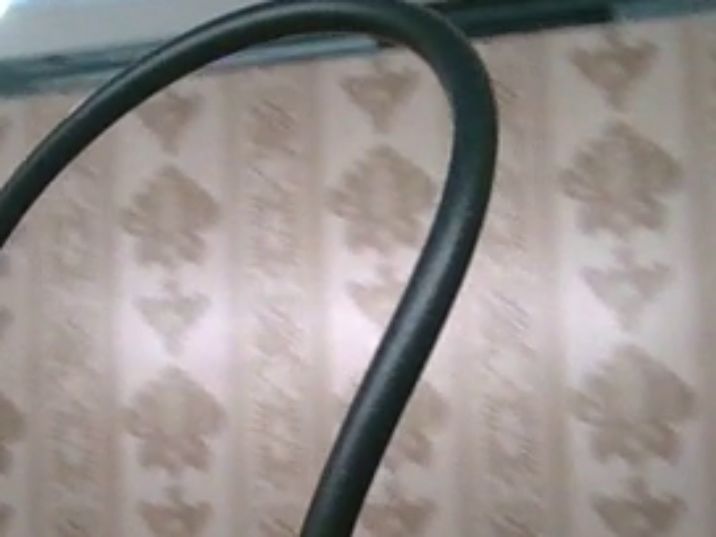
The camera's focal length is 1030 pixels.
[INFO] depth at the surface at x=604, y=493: 607 millimeters
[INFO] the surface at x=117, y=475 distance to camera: 654 millimeters
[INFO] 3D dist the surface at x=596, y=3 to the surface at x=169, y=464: 2311 millimeters
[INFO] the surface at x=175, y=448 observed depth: 651 millimeters
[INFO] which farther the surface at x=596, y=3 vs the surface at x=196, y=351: The surface at x=596, y=3
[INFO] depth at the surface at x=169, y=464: 650 millimeters
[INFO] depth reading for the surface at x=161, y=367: 662 millimeters
